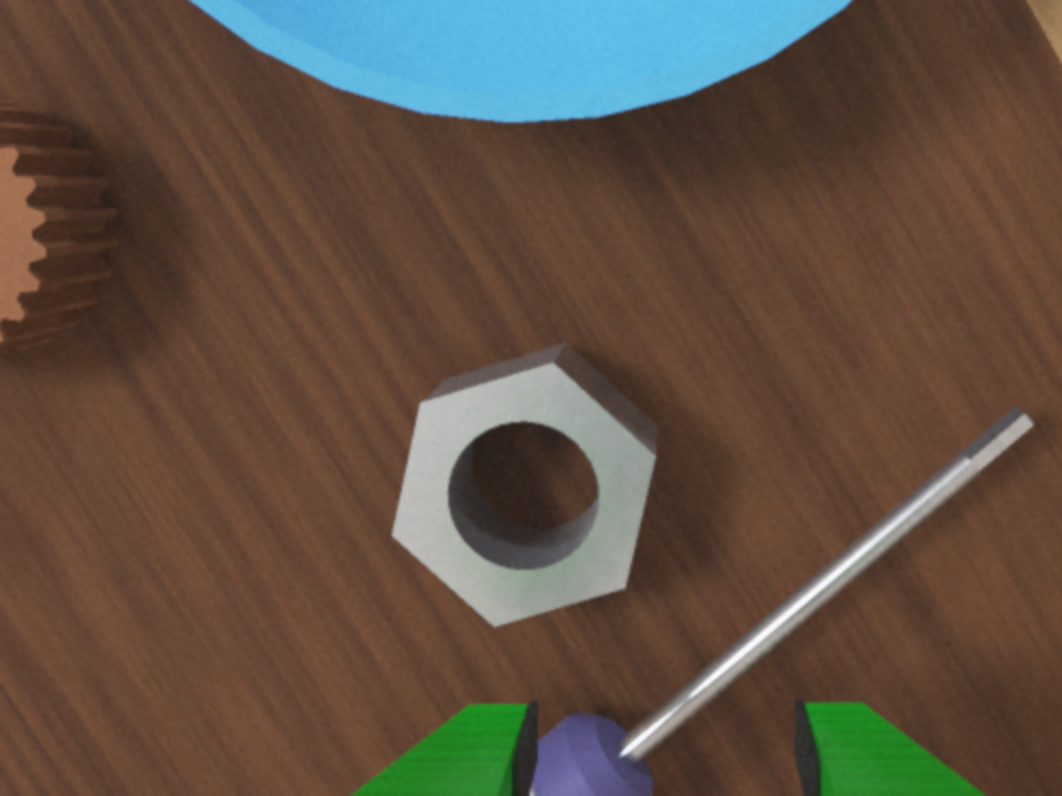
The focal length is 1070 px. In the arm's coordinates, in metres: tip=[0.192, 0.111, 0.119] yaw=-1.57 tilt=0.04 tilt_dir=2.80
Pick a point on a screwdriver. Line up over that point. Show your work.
Screwdriver: pixel (617, 757)
Going straight down, the gripper lands at: (669, 609)
Gap right in the image ≈ -0.008 m
Gap up in the image ≈ -0.016 m
Image right, in the arm's axes = (cos(yaw), sin(yaw)) = (cos(-1.57), sin(-1.57)) = (0.001, -1.000)
Image up, in the arm's axes = (-sin(yaw), cos(yaw)) = (1.000, 0.001)
Move = gap right × image right + gap up × image up = -0.008 × (0.001, -1.000) + (-0.016) × (1.000, 0.001) = (-0.016, 0.008) m
Target = tip + move = (0.192, 0.111) + (-0.016, 0.008) = (0.176, 0.119) m
Distance to move = √((-0.016)² + 0.008²) = 0.018 m
Lined up already (within 0.02 m)? 0.018 < 0.02, so yes
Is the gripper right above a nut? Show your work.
Nut: pixel (501, 547)
Going straight down, the gripper lands at: (669, 609)
Gap right in the image ≈ -0.024 m
Gap up in the image ≈ 0.014 m
Image right, in the arm's axes = (cos(yaw), sin(yaw)) = (cos(-1.57), sin(-1.57)) = (0.001, -1.000)
Image up, in the arm's axes = (-sin(yaw), cos(yaw)) = (1.000, 0.001)
Move = gap right × image right + gap up × image up = -0.024 × (0.001, -1.000) + 0.014 × (1.000, 0.001) = (0.014, 0.024) m
Target = tip + move = (0.192, 0.111) + (0.014, 0.024) = (0.206, 0.135) m
Distance to move = √(0.014² + 0.024²) = 0.028 m
Lined up (within 0.02 m)? 0.028 ≥ 0.02, so no
